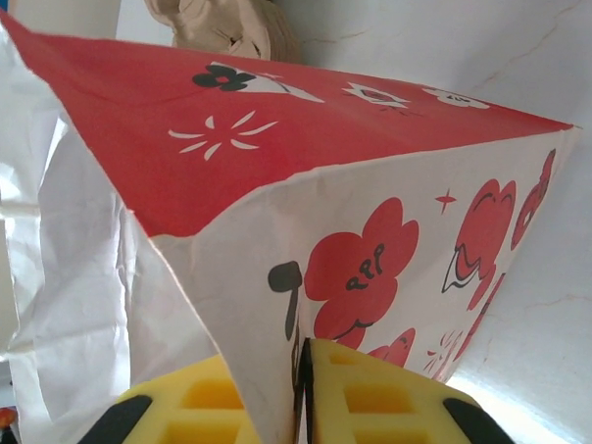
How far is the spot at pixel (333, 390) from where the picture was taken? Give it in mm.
around 66 mm
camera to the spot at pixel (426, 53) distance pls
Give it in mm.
around 315 mm
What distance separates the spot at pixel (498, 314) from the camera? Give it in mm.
around 289 mm
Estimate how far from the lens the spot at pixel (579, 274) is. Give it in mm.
around 258 mm
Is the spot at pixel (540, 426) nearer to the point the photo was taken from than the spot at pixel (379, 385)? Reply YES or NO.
NO
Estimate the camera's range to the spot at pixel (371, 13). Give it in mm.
around 344 mm
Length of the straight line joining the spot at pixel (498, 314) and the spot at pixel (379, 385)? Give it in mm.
around 260 mm
